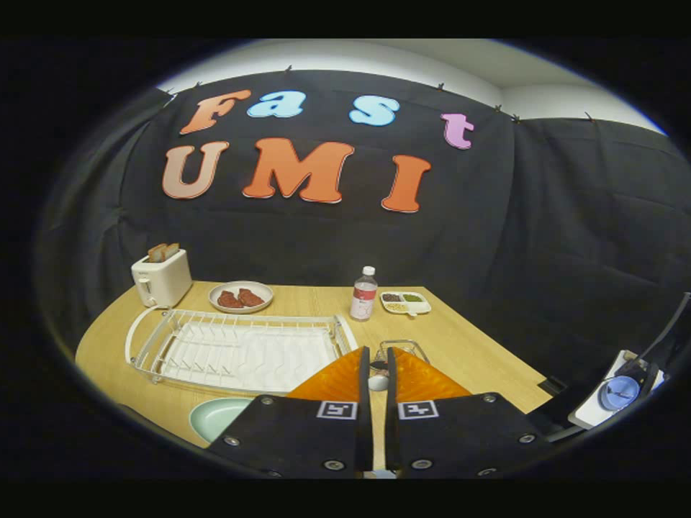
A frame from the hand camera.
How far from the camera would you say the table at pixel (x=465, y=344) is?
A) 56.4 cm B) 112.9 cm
A
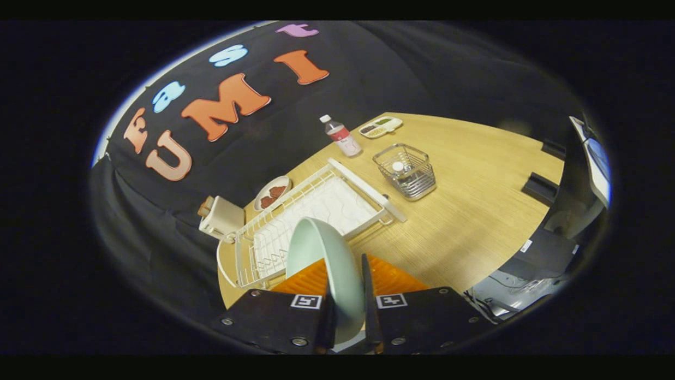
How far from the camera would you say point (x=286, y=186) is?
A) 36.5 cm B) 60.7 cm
B
